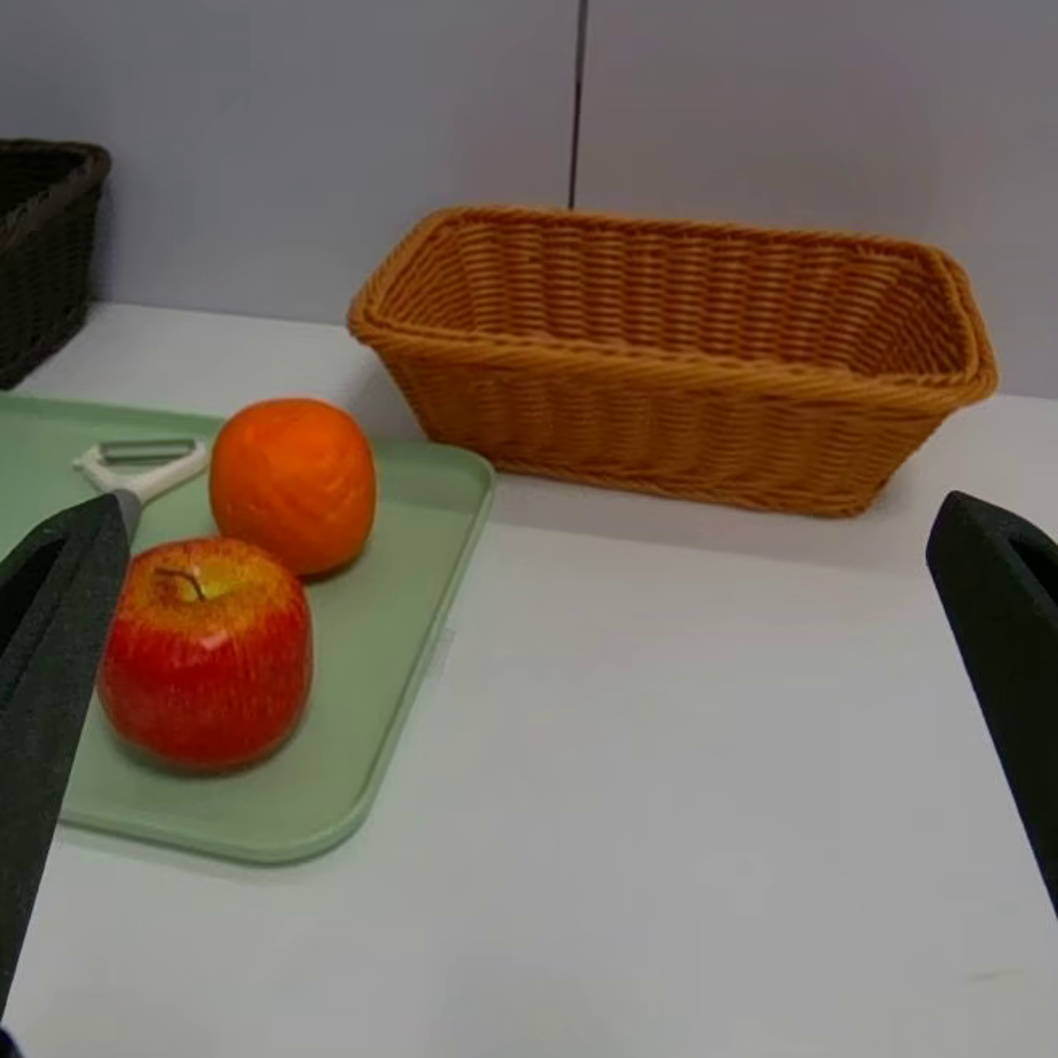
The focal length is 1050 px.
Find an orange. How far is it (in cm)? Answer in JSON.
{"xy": [292, 463], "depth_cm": 42.8}
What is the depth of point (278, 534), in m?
0.434
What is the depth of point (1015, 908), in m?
0.331
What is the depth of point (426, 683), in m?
0.420
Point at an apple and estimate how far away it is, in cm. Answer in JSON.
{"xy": [207, 652], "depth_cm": 33.7}
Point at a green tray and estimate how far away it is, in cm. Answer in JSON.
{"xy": [271, 813], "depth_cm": 36.4}
